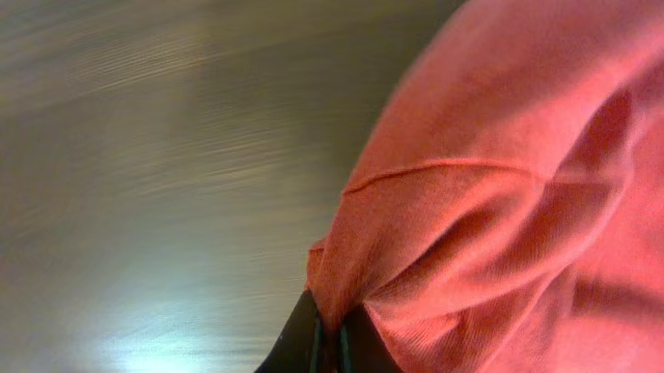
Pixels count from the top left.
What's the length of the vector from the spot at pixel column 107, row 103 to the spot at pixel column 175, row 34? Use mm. about 89 millimeters
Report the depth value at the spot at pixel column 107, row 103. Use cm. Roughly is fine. about 30 centimeters
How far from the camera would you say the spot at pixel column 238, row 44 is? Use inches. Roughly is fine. about 11 inches
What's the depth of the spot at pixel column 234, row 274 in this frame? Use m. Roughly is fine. about 0.30 meters
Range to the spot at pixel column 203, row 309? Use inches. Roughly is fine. about 12 inches
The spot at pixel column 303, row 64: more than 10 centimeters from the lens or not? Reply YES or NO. YES
